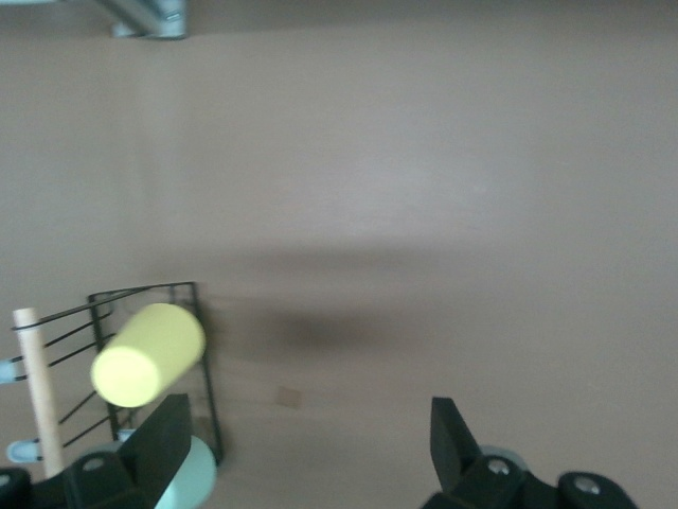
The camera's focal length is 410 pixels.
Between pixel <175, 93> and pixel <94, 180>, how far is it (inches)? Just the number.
5.6
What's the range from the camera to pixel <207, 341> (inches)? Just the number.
19.3
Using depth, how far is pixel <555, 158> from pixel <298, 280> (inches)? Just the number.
12.4
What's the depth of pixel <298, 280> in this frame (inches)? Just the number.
18.8
